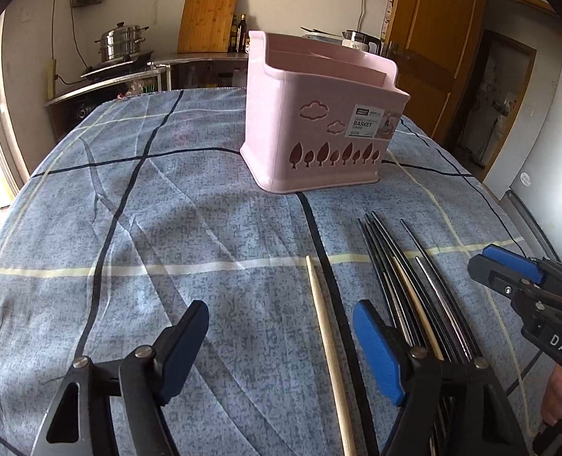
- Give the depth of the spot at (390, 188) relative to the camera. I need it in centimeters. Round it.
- It's 25cm away.
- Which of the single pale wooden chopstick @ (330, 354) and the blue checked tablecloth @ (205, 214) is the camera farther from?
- I'd go with the blue checked tablecloth.
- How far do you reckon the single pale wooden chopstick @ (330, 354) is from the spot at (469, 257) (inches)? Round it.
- Looks like 7in.
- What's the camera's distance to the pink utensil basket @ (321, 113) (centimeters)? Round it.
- The camera is 17cm from the pink utensil basket @ (321, 113).
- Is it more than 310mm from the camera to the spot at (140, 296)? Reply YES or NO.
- NO.
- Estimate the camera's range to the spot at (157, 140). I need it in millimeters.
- Depth: 257mm.
